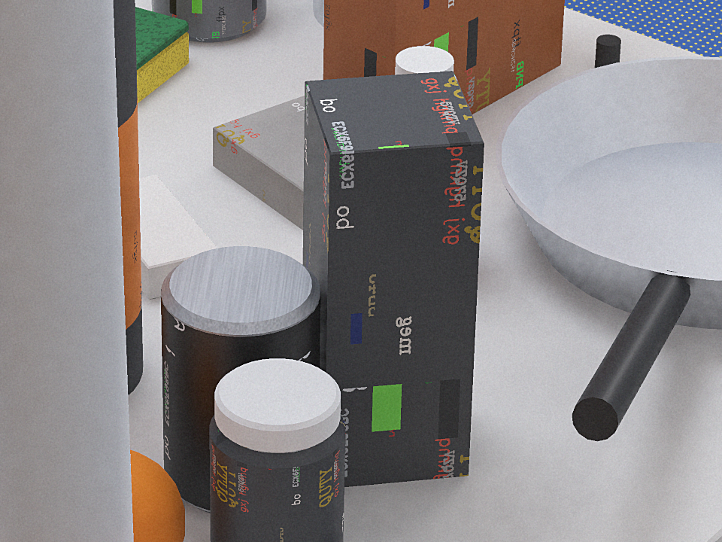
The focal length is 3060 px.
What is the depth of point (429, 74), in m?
1.428
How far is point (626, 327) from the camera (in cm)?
148.5
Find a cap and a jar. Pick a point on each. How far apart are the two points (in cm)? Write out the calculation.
Cap: at (607, 50), depth ~ 181.2 cm
Jar: at (277, 455), depth ~ 133.2 cm
Gap in the image plane ~ 27.9 cm
Depth gap = 181.2 - 133.2 = 48.0 cm
Total distance = sqrt(gap in the image plane**2 + depth gap**2) = sqrt(27.9**2 + 48.0**2) = 55.5 cm
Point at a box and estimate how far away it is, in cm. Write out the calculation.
Pixel: (395, 266)
Edges: (390, 482), (394, 74)
Apparent size = sqrt((394 - 390)**2 + (482 - 74)**2) = 408 px
Real size ~ 19.8 cm
Depth = focal length * real size / apparent size = 3060 * 19.8 / 408 = 148.5 cm
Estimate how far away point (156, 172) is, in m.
1.714
